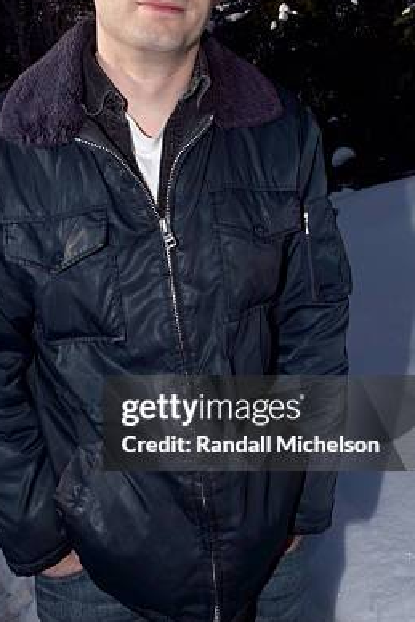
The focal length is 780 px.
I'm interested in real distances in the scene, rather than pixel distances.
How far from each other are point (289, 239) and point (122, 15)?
0.65m

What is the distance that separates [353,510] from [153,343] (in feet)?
4.85

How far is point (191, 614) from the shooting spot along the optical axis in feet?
6.00

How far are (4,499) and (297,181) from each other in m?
1.01

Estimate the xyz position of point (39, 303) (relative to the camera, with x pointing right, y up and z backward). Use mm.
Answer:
(-380, 16, -1743)

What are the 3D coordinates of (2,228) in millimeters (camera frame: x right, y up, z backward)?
(-453, 182, -1692)

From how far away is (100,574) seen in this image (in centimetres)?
183

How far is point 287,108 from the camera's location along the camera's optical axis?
188 centimetres

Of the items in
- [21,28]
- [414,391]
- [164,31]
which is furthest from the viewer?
[21,28]

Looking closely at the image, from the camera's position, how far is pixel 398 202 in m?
5.56

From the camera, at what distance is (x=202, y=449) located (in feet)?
5.72

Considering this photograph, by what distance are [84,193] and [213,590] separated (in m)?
0.94

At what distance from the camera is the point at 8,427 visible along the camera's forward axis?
1.78 m

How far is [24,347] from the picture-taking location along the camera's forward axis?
1.81m

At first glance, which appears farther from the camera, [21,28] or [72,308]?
[21,28]

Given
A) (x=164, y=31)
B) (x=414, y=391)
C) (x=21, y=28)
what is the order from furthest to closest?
1. (x=21, y=28)
2. (x=414, y=391)
3. (x=164, y=31)

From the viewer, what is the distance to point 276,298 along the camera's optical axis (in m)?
1.94

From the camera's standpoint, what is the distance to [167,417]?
1757 millimetres

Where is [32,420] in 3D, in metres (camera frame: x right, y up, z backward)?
(-0.41, -0.26, -1.82)

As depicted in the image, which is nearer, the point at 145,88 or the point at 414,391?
the point at 145,88

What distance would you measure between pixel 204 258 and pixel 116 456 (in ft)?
1.60

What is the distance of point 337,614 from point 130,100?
5.79 feet

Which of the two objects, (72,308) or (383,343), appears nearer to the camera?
(72,308)
